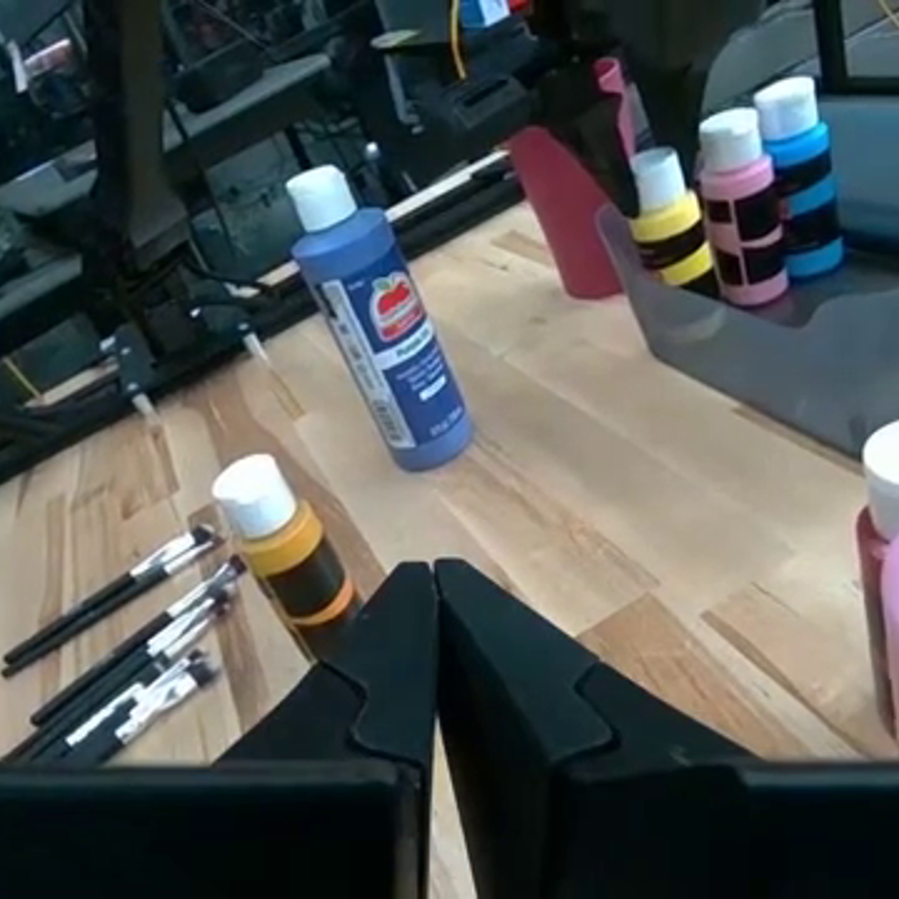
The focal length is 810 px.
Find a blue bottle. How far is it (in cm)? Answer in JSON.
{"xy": [345, 250], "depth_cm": 38.5}
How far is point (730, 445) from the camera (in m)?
0.366
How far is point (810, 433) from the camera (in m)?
0.351
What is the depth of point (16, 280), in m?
1.056
